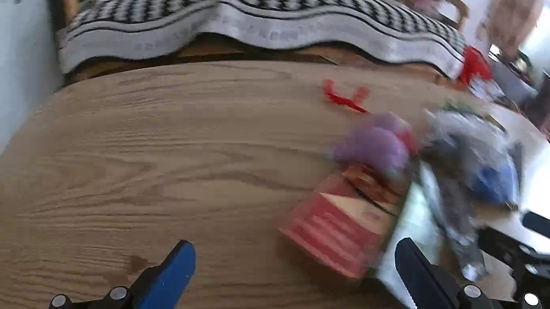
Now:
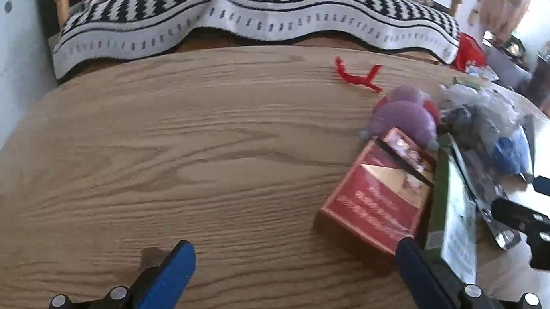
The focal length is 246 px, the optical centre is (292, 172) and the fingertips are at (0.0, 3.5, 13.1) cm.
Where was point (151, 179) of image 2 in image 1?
[139, 193]
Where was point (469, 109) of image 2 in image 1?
[454, 137]
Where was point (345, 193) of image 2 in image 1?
[303, 216]
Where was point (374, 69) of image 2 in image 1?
[360, 91]
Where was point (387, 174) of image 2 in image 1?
[346, 201]
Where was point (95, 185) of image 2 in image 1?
[89, 195]
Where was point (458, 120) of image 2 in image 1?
[442, 147]
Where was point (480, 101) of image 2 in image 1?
[466, 129]
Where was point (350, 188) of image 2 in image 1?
[308, 212]
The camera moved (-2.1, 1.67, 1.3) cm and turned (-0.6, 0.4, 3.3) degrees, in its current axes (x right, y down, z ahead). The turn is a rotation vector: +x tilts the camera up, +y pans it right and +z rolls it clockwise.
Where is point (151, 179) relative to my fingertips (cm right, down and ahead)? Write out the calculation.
Same point in image 1: (139, 193)
Lens distortion: too large to triangulate
Depth by eye ≈ 15.4 cm
Right of the camera ≈ -10.0 cm
Down from the camera ≈ 0.5 cm
From the fingertips = (right, down, depth) - fingertips = (-10.0, 0.5, 15.4) - (0.0, 3.5, 13.1) = (-10.0, -3.0, 2.3) cm
Would closing now pinch that exact spot? no
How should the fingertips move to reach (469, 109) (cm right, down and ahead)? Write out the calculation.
Same point in image 1: (454, 137)
Lens distortion: too large to triangulate
Depth by eye ≈ 19.1 cm
Right of the camera ≈ 17.6 cm
Down from the camera ≈ -6.2 cm
From the fingertips = (right, down, depth) - fingertips = (17.6, -6.2, 19.1) - (0.0, 3.5, 13.1) = (17.6, -9.7, 6.0) cm
Would closing now pinch that exact spot? no
